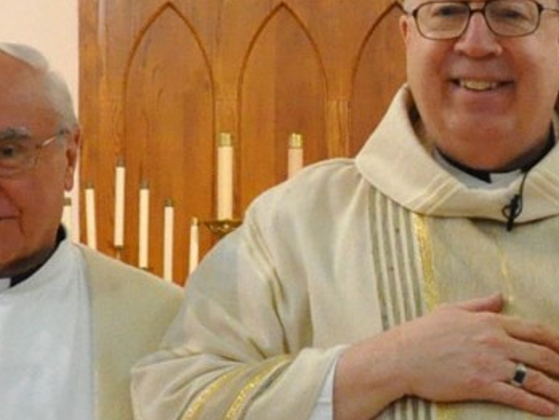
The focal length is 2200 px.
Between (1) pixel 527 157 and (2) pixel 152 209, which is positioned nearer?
(1) pixel 527 157

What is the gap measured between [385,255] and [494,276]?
0.65 feet

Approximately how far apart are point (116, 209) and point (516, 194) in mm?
5239

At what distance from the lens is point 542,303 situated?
3844mm

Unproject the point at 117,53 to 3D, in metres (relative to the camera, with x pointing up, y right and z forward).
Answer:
(0.66, -0.69, 9.45)

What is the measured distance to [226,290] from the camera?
12.9 ft

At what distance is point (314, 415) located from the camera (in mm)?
3685

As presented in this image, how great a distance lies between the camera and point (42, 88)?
4025 millimetres

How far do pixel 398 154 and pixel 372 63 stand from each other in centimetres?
542

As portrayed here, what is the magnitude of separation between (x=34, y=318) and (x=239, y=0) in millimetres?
5354

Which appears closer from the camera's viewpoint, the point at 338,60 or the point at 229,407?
the point at 229,407

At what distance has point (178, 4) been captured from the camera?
31.1 feet

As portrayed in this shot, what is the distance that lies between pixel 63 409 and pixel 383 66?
212 inches

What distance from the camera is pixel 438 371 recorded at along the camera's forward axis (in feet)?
11.9

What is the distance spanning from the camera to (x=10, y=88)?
157 inches

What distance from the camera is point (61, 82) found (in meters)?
4.15

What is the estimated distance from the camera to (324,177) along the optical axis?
13.5 ft

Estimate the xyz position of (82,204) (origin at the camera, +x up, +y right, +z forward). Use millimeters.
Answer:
(22, -729, 8296)

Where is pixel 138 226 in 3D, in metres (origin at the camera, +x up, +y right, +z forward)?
(-0.06, -0.54, 8.55)

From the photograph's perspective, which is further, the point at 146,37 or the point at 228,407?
the point at 146,37

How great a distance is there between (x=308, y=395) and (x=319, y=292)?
27cm
